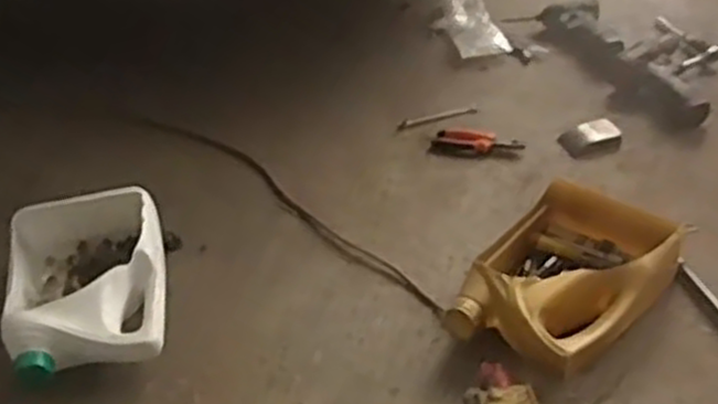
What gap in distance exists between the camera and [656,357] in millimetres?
1042

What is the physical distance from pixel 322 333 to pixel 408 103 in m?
0.60

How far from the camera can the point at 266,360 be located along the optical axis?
1.08m

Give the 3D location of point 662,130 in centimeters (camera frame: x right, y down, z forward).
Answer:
(51.0, -11.6, 143.3)

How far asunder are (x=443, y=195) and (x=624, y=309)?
39.1 cm

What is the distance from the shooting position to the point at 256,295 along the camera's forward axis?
1.17 m

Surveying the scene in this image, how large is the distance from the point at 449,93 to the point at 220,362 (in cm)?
73.8

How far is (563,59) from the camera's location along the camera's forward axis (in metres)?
1.67

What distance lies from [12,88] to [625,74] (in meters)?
1.17

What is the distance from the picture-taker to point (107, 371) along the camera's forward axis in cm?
107.0

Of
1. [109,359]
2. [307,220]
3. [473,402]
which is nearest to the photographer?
[473,402]

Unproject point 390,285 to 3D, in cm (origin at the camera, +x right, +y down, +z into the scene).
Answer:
(4.5, 11.8, 117.0)

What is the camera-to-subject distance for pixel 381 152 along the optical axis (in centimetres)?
143.4

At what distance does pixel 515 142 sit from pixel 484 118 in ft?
0.29

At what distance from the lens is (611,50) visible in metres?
1.58

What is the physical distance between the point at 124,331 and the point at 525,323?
51.5 cm

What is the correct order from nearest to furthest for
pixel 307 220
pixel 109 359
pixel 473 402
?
pixel 473 402
pixel 109 359
pixel 307 220

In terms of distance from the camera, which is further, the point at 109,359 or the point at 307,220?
the point at 307,220

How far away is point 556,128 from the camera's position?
4.831ft

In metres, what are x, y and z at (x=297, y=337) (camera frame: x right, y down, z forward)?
(-0.082, 0.181, 1.106)

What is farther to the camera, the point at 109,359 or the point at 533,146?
the point at 533,146

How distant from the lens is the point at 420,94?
1601mm
